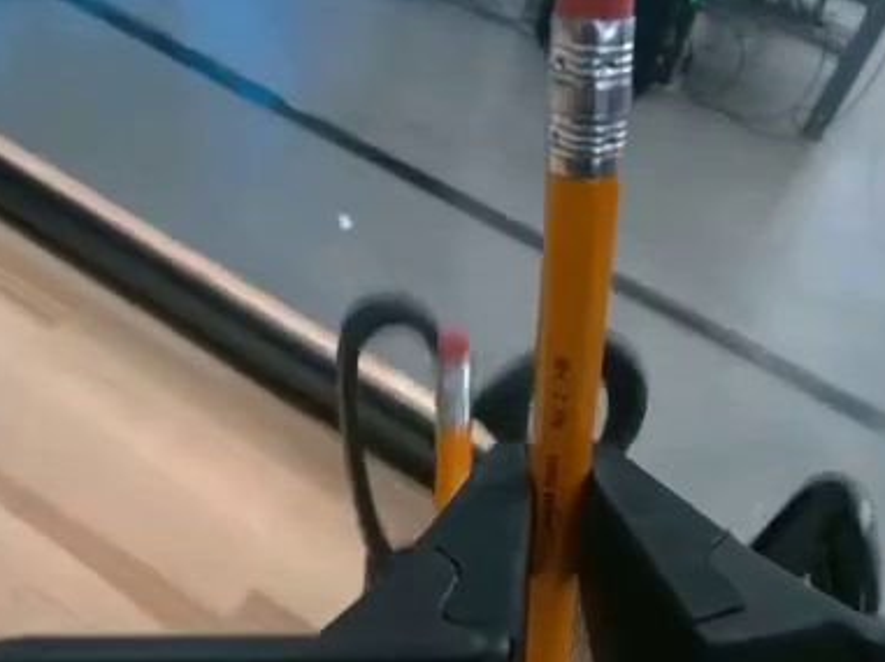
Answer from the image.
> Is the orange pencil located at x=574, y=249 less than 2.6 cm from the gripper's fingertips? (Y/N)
N
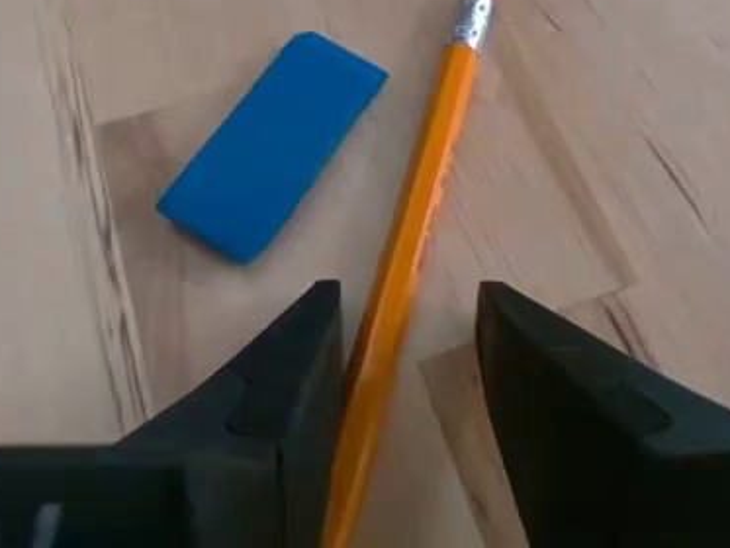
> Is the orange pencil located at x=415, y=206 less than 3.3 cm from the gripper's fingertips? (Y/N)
Y
